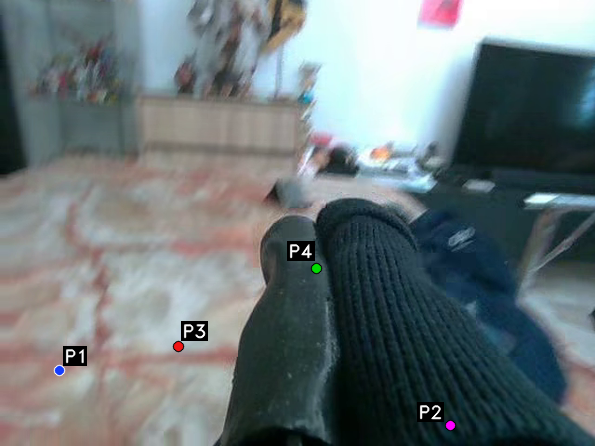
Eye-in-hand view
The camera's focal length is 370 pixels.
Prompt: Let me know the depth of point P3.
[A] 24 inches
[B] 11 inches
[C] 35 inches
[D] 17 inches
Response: B

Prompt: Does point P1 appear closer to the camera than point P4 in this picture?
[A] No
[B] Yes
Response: A

